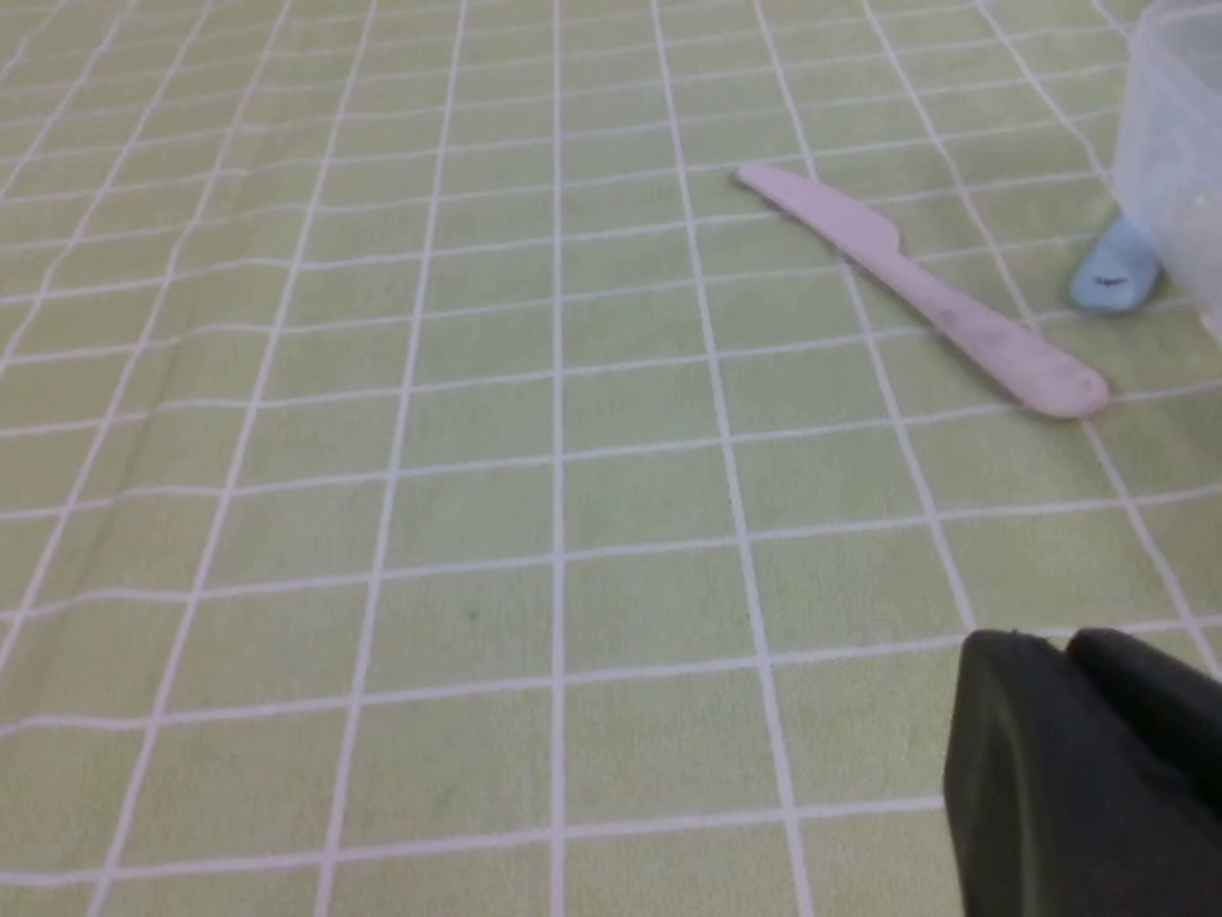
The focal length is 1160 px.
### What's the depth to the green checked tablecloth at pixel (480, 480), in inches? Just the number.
13.1

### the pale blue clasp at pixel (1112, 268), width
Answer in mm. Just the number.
24

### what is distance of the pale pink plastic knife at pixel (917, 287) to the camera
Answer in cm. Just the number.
37.1

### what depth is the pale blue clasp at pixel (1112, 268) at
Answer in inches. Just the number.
14.0

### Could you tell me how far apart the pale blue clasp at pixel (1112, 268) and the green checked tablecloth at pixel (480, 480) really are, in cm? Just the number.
20.1

